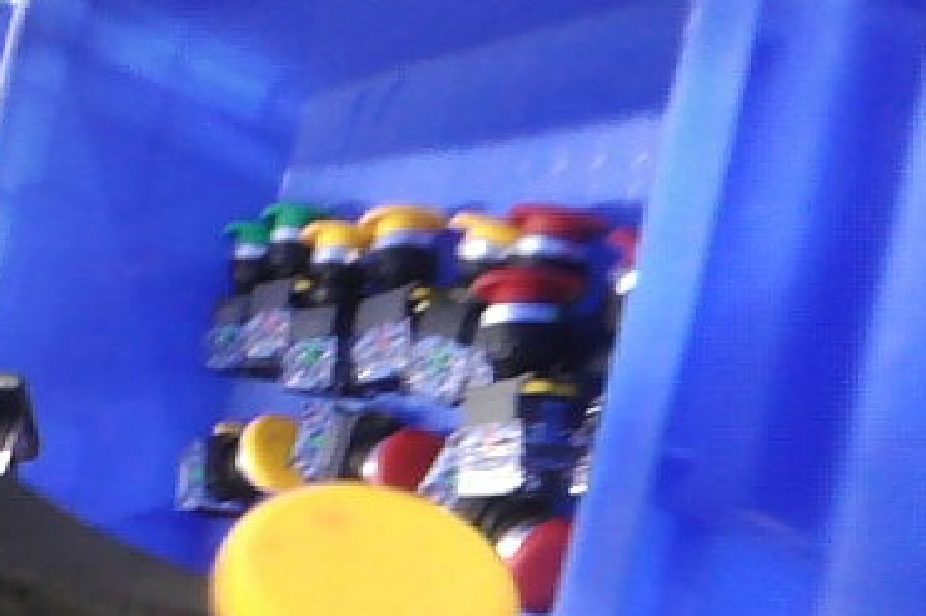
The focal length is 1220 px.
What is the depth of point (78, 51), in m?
0.572
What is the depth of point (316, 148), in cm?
60.7
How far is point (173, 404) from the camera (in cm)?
60.9
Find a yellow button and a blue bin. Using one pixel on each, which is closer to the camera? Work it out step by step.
Yellow button: pixel (359, 597), depth ~ 14.1 cm
Blue bin: pixel (832, 91), depth ~ 22.9 cm
Depths: 14.1 < 22.9
Closer to the camera: yellow button
